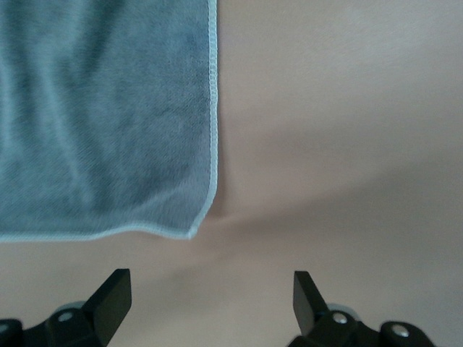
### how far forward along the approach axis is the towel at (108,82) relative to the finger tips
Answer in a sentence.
The forward offset of the towel from the gripper's fingertips along the gripper's axis is 6.3 centimeters.

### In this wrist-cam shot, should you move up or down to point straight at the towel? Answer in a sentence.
In this camera frame, the fingers aim at the towel once they move up.

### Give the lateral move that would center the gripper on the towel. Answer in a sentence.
In the left-right direction, the towel is displaced from the claw by 8.3 centimeters left.

